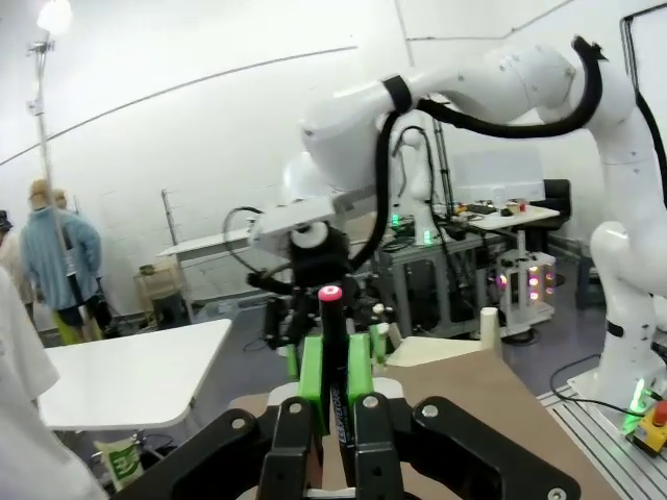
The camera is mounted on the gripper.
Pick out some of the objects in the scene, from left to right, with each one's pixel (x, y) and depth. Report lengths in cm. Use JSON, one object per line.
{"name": "green snack bag", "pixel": [121, 458], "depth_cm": 135.0}
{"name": "white table", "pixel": [151, 379], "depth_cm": 92.6}
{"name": "white table", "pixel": [194, 249], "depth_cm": 312.3}
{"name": "white table", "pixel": [495, 221], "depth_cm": 221.2}
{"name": "black office chair", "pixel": [558, 192], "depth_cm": 279.1}

